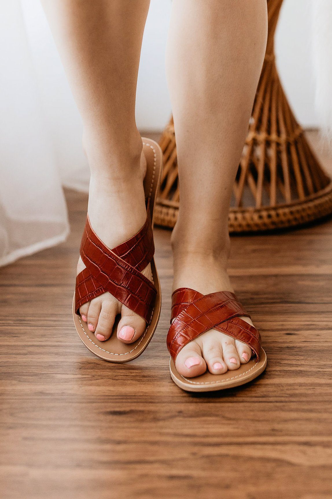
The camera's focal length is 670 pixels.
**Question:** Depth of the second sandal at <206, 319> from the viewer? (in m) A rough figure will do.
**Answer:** The second sandal at <206, 319> sits about 0.68 m away.

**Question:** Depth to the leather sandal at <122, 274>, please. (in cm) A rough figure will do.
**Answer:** 68 cm.

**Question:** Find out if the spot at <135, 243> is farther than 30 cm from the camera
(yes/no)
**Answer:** Yes.

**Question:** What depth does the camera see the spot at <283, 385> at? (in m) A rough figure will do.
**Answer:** It's roughly 0.65 m from the lens.

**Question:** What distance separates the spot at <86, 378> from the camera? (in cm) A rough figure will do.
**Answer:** Roughly 68 cm.

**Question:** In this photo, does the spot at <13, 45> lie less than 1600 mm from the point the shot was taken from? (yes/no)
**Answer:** Yes.

